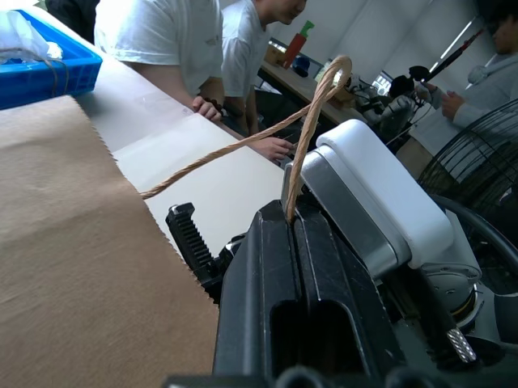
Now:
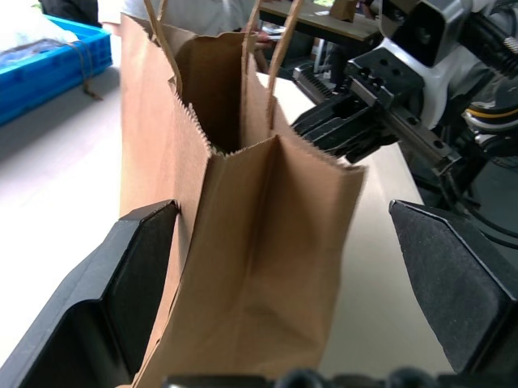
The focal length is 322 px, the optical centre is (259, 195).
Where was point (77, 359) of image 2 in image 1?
on the gripper
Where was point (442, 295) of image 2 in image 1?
on the gripper
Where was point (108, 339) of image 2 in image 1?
on the gripper
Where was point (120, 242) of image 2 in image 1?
on the gripper
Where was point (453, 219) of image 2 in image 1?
on the gripper
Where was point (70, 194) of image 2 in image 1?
out of view
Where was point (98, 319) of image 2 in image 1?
on the gripper
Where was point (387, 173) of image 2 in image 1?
hidden
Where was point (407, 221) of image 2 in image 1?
on the gripper
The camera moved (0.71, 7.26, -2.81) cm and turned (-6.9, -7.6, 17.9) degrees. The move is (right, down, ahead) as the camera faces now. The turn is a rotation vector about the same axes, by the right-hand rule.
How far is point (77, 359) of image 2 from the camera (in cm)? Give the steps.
Match in image 1: it moves with the camera, so can't triangulate
Depth ≈ 5.8 cm
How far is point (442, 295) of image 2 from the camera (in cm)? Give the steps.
Match in image 1: it moves with the camera, so can't triangulate
Depth ≈ 7.6 cm
